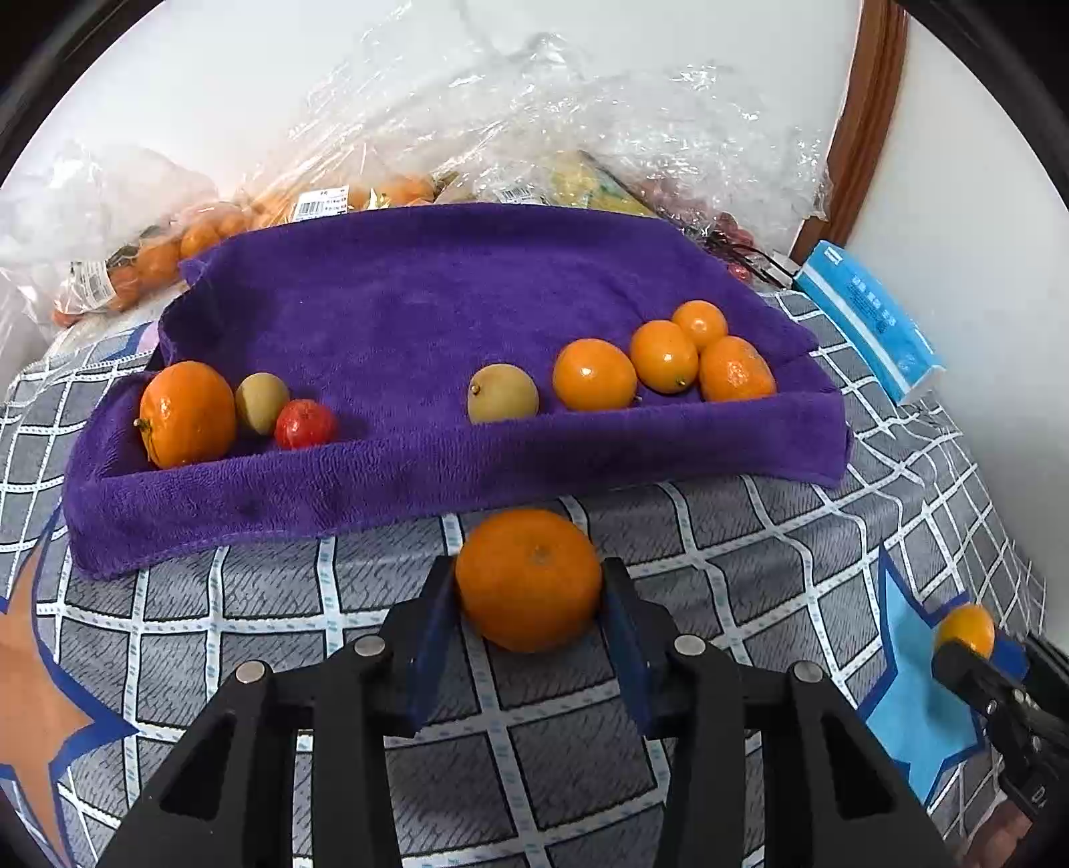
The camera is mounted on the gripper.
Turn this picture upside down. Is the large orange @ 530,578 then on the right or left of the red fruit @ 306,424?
left
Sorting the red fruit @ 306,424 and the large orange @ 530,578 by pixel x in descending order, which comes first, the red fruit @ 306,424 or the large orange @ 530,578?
the large orange
